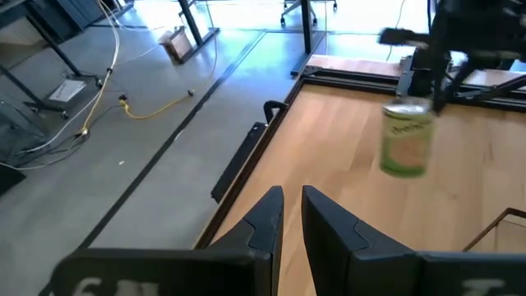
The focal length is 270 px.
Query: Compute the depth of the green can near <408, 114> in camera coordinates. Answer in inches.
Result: 13.7 in
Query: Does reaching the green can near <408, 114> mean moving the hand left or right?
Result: right
